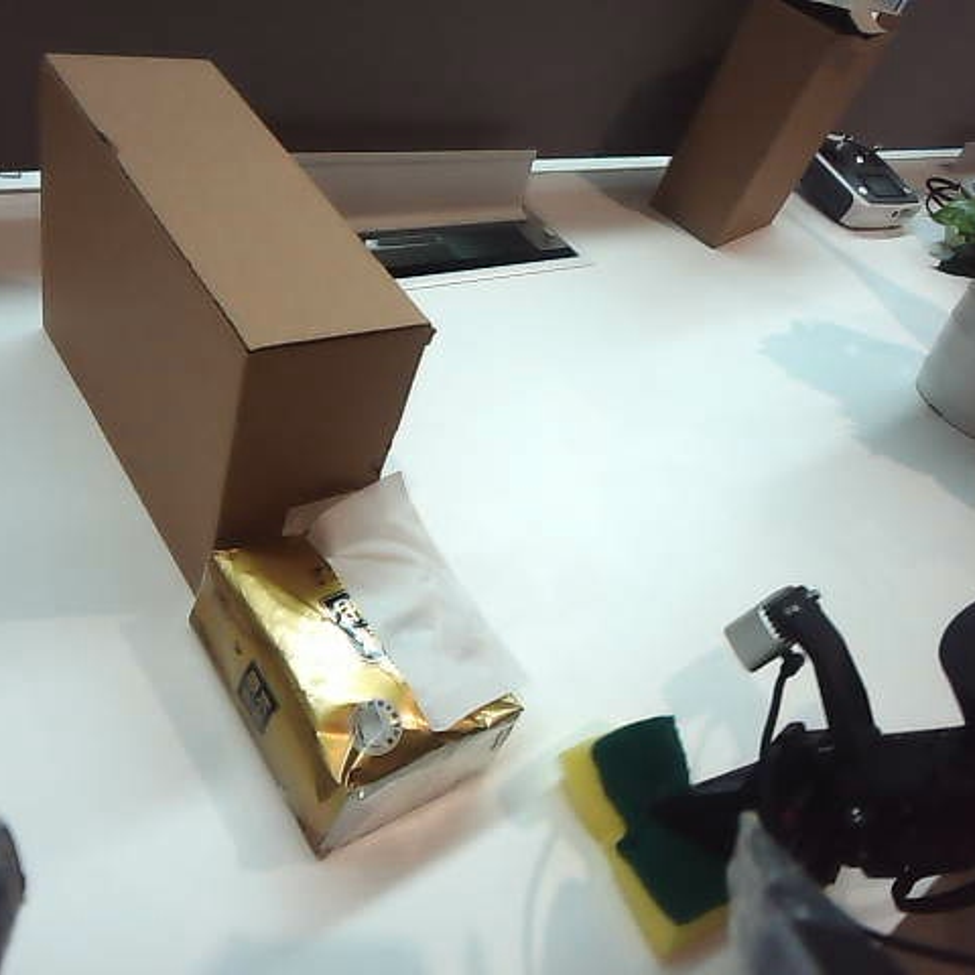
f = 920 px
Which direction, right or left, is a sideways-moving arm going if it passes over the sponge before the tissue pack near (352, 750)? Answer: Left
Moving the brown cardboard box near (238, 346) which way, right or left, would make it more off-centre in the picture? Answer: Left
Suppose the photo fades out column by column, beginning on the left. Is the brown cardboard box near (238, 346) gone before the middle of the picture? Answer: Yes
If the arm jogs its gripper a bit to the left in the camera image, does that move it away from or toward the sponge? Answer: Away from
